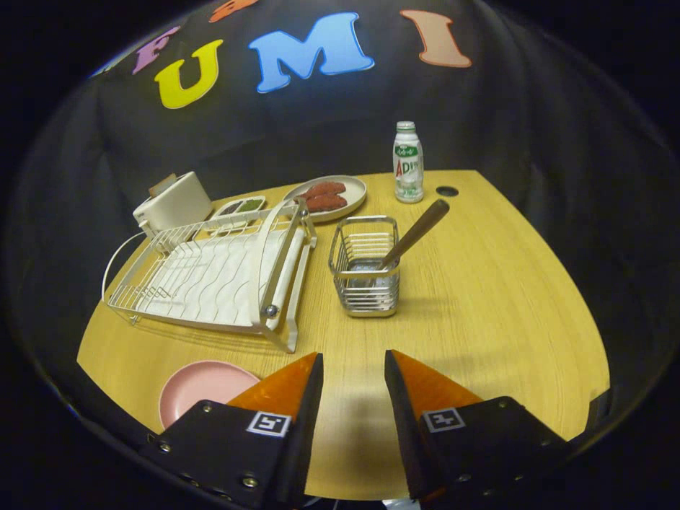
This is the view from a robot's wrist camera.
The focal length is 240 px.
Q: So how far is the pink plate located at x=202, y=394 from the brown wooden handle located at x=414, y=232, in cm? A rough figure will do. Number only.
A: 33
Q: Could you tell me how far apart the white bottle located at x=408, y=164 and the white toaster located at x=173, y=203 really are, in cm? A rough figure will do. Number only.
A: 56
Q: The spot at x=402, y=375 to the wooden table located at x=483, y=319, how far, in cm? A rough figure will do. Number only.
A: 19
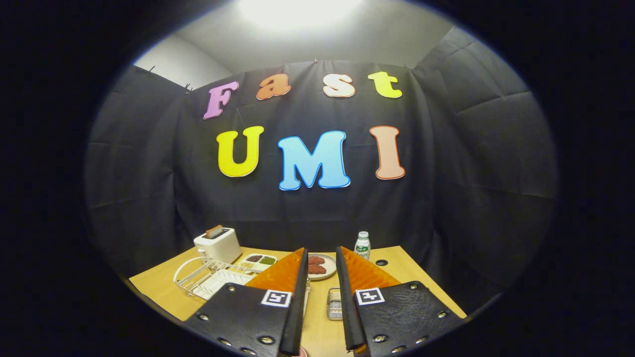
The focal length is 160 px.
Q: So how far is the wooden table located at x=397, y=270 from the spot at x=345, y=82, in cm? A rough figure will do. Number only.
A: 113
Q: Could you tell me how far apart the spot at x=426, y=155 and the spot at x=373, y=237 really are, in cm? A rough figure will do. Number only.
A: 57
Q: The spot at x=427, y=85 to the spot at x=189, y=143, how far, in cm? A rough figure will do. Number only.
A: 154
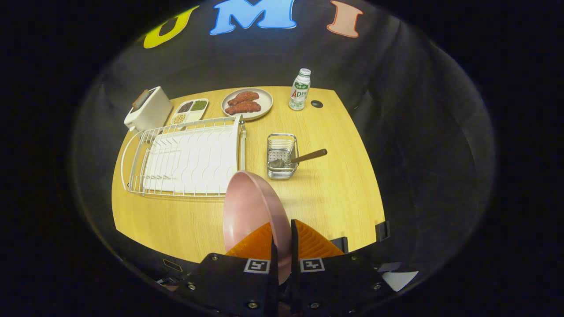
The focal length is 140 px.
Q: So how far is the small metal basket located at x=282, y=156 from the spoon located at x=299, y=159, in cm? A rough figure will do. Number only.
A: 11
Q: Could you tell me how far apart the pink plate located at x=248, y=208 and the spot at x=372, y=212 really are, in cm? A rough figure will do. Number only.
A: 37
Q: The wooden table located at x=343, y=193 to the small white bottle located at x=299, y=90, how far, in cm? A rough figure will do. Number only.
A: 40
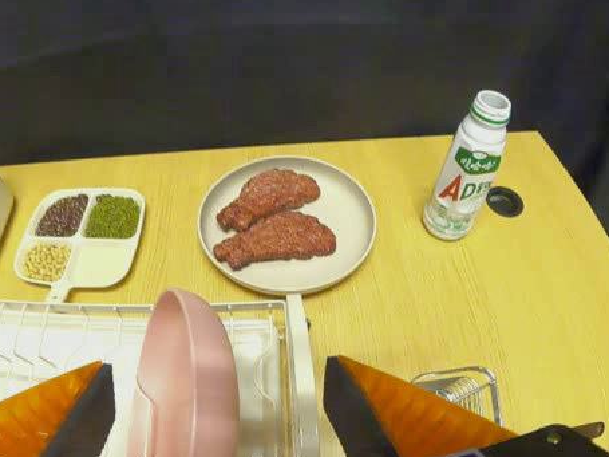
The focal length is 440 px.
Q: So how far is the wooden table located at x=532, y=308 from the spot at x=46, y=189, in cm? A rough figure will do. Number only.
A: 66
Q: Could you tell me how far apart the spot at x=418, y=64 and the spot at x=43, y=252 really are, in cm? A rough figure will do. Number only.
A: 56
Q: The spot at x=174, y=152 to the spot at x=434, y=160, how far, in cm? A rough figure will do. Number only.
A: 38
